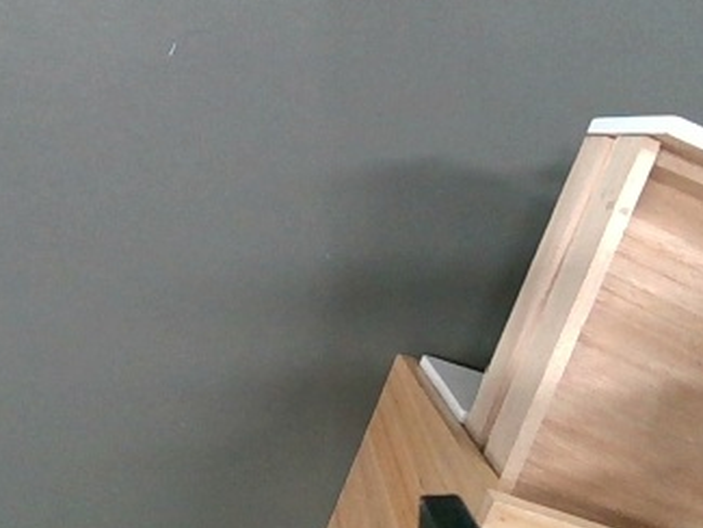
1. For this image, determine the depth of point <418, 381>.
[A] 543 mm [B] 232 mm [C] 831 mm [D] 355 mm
A
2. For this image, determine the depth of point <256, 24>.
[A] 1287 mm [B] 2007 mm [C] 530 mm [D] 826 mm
C
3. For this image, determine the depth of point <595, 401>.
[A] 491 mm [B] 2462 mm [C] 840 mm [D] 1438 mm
A
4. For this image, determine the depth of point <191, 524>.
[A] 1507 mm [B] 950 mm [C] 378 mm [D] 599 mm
D
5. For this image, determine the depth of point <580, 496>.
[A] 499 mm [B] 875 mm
A
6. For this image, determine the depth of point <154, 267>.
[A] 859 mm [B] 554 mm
B
